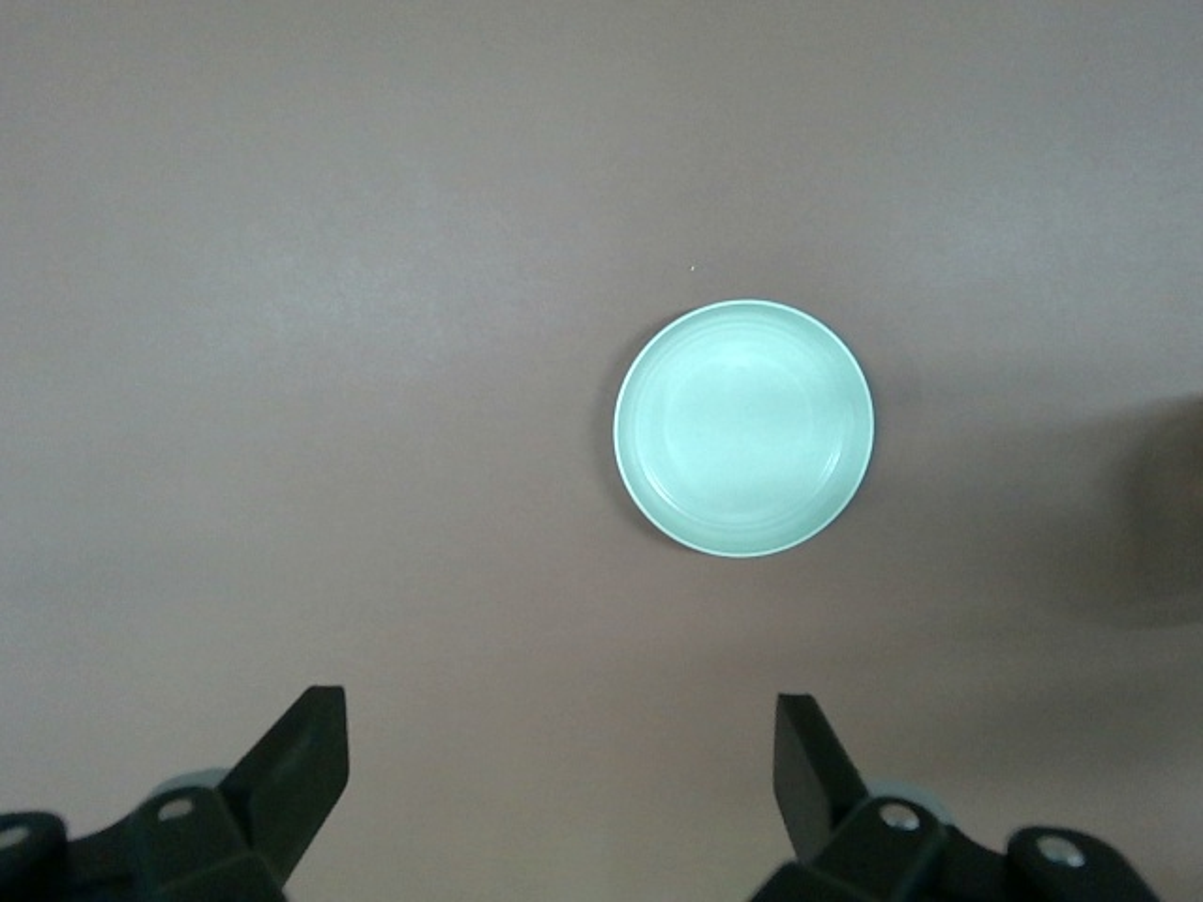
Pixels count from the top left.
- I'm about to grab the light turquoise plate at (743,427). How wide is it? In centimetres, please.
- 18.2cm.
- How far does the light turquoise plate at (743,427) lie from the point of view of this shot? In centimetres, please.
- 53.3cm.
